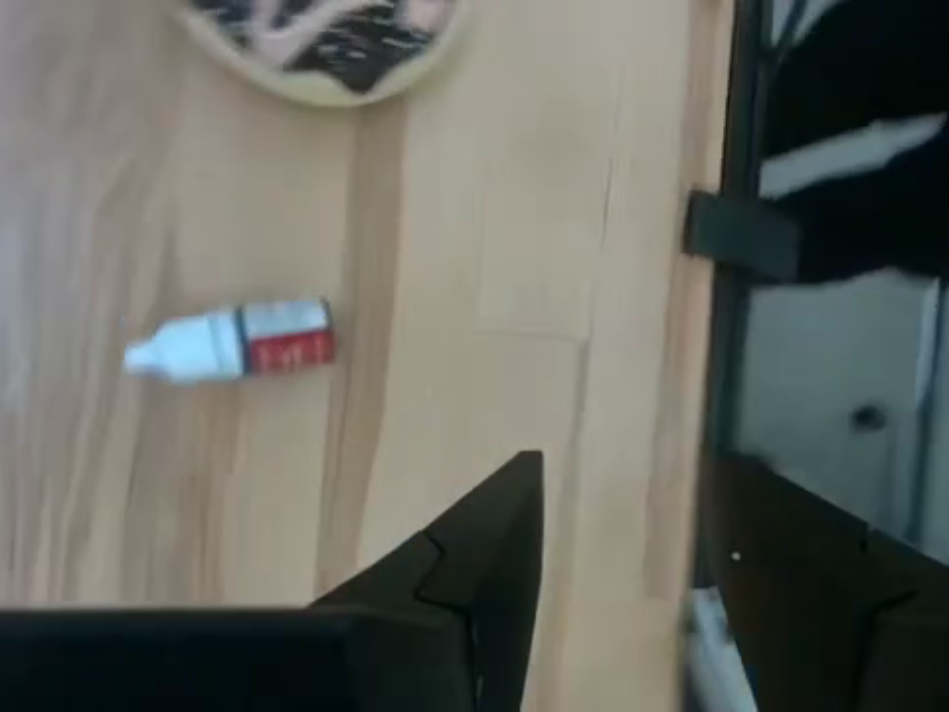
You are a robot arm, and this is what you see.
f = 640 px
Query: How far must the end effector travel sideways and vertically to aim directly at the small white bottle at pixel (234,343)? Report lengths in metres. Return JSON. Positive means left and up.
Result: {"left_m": 0.102, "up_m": 0.001}
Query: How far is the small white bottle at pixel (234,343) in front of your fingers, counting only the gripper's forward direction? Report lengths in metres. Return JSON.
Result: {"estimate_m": 0.067}
